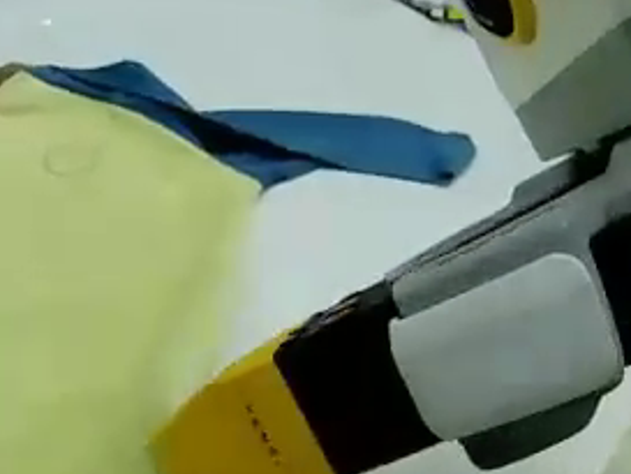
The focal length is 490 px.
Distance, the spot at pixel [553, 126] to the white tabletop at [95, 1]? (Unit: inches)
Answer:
Roughly 22.0 in in a straight line.
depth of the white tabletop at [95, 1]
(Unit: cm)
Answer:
Approximately 49.7 cm.
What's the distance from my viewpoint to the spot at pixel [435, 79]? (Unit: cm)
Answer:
About 67.0 cm.
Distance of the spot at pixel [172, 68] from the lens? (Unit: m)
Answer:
Around 0.392 m.
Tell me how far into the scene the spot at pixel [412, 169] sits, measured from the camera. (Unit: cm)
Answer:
Approximately 38.8 cm.
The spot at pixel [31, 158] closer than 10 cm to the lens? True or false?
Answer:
False
